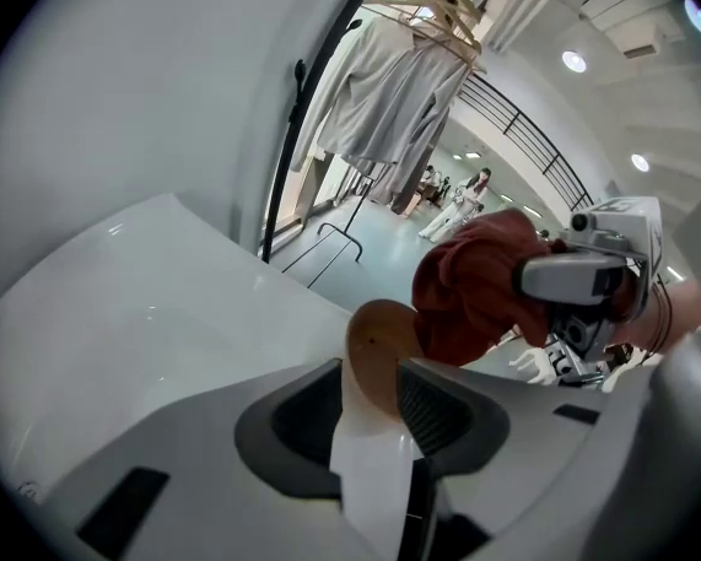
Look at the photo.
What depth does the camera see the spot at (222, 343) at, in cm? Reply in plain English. In this image, the depth of the spot at (222, 343) is roughly 13.8 centimetres.
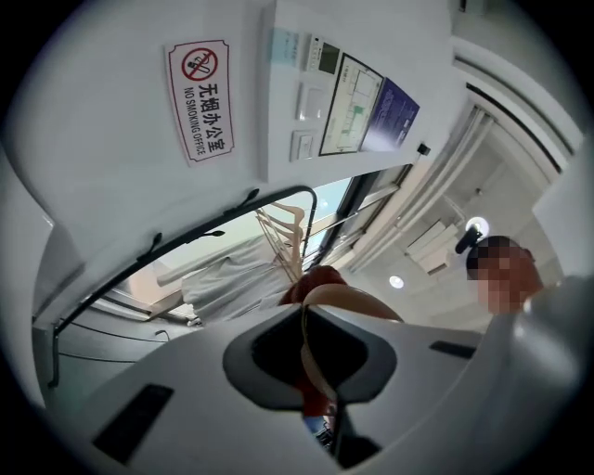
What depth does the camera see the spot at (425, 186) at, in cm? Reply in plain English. In this image, the depth of the spot at (425, 186) is roughly 232.8 centimetres.
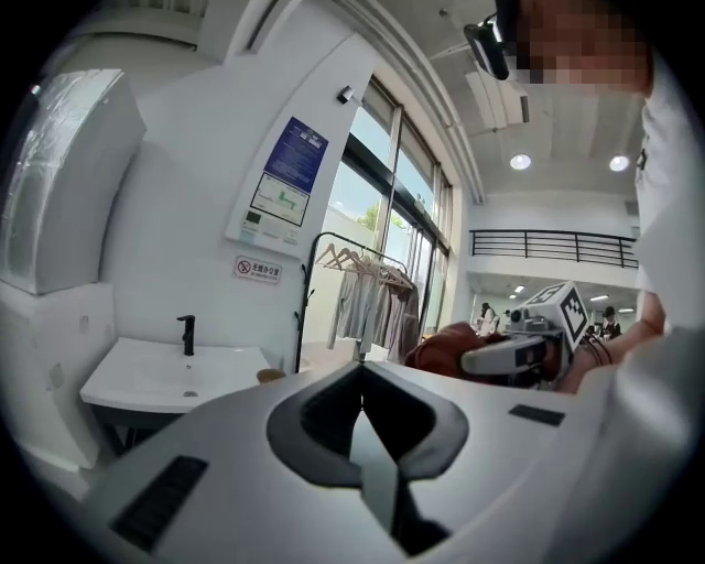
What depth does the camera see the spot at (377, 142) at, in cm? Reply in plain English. In this image, the depth of the spot at (377, 142) is roughly 195.1 centimetres.
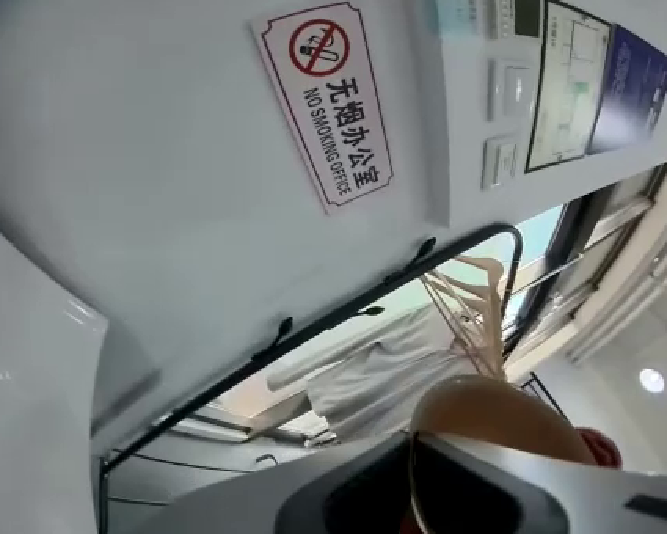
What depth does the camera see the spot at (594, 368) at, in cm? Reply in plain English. In this image, the depth of the spot at (594, 368) is roughly 271.0 centimetres.
